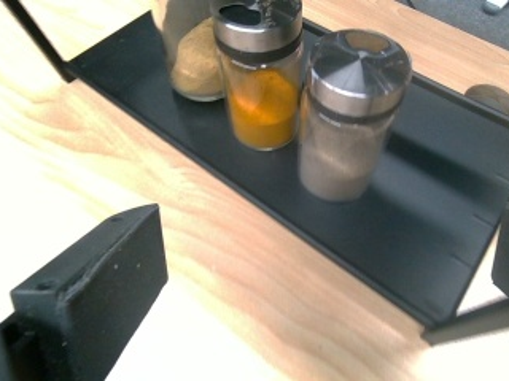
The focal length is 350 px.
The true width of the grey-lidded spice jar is 5.7 cm.
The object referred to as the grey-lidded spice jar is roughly 12.1 cm long.
